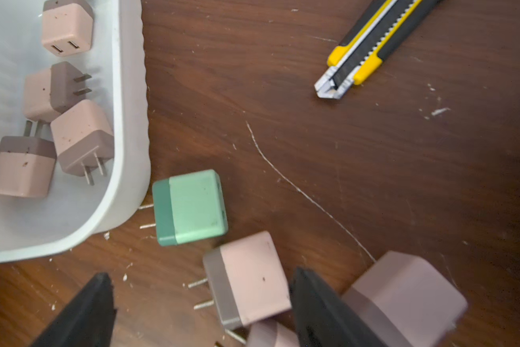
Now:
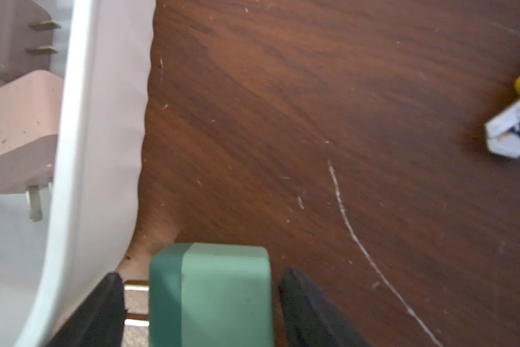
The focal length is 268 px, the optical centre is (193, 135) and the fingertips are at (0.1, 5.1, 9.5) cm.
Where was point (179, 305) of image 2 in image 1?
[169, 198]
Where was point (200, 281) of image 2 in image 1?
[179, 185]
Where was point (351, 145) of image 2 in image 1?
[256, 110]
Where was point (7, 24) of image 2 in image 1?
[63, 79]
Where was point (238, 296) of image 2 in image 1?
[200, 187]
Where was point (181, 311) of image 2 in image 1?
[171, 201]
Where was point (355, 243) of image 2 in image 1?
[265, 161]
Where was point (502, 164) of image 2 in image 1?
[330, 103]
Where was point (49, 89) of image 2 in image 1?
[91, 107]
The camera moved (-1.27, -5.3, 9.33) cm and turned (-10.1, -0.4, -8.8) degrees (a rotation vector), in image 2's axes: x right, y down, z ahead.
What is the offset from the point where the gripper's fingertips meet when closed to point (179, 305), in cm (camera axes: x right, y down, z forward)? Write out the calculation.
Match in image 1: (169, 198)
Lens distortion: small
With the camera's turn undone = (169, 198) rotated by (10.1, 0.4, 8.8) degrees = (166, 146)
Parallax in y = 146 − 305 = -159 px
Pixels from centre = 146 − 135 = 11 px
Depth = (focal length × move down − pixels from centre × move ahead) ÷ parallax = (268 × (-5.3) − 11 × 9.33) ÷ (-159) = (-1420.4 − 102.63) ÷ (-159) = -1523.03 ÷ (-159) = 9.6 cm
Right of the camera ≈ -0.5 cm
Down from the camera ≈ 5.7 cm
Offset = (right, down, depth) − fingertips = (-0.5, 5.7, 9.6) − (0.1, 5.1, 9.5) = (-0.6, 0.6, 0.1) cm
Would closing now pinch that exact spot? yes
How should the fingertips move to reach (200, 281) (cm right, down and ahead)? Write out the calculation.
Match in image 1: (179, 185)
Lens distortion: small
With the camera's turn undone = (179, 185) rotated by (10.1, 0.4, 8.8) degrees = (177, 135)
Parallax in y = 135 − 281 = -146 px
Pixels from centre = 135 − 135 = 0 px
Depth = (focal length × move down − pixels from centre × move ahead) ÷ parallax = (268 × (-5.3) − 0 × 9.33) ÷ (-146) = (-1420.4 − 0) ÷ (-146) = -1420.4 ÷ (-146) = 9.7 cm
Right of the camera ≈ 0.2 cm
Down from the camera ≈ 5.0 cm
Offset = (right, down, depth) − fingertips = (0.2, 5.0, 9.7) − (0.1, 5.1, 9.5) = (0.1, -0.1, 0.2) cm
Would closing now pinch that exact spot? yes
